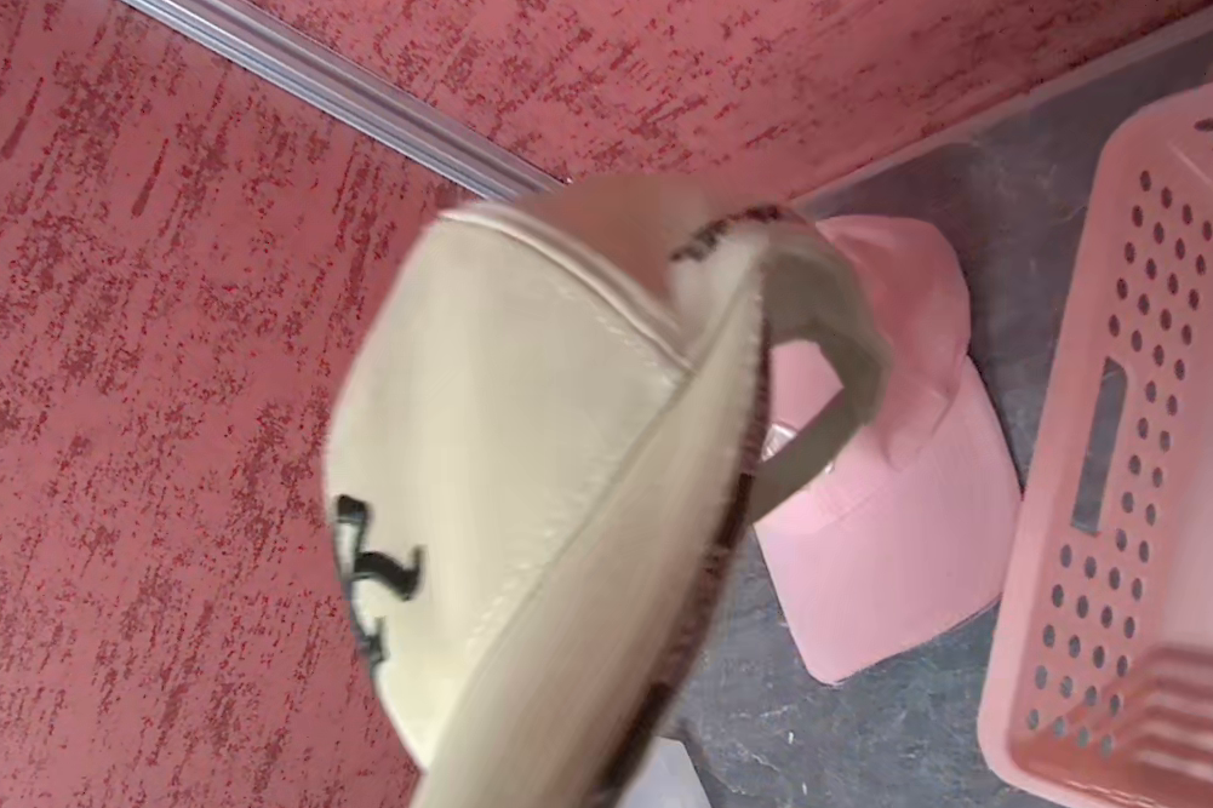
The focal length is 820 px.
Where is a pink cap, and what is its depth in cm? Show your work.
Pixel: (886, 548)
Opposite edges: (855, 673), (945, 241)
Span in pixels = sqrt((945 - 855)^2 + (673 - 241)^2) = 441 px
Physical span: about 23.9 cm
Depth = focal length * physical span / span in pixels = 820 * 23.9 / 441 = 44.4 cm
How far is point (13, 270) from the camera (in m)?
0.582
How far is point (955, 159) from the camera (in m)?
0.520
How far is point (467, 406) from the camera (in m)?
0.177
